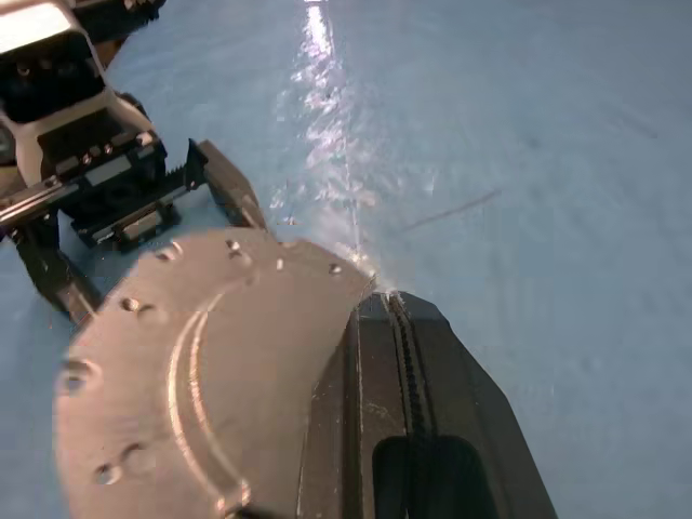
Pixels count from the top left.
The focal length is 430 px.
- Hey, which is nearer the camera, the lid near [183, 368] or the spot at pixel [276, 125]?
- The lid near [183, 368] sits closer.
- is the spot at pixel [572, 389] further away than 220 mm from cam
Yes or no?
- No
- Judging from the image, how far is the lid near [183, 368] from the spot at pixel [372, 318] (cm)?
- About 4.4 cm, straight-line.
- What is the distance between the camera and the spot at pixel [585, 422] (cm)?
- The depth is 15.5 cm.
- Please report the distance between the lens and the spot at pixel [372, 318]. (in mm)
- Estimated at 81 mm.
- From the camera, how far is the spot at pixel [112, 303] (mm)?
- 102 mm or so.
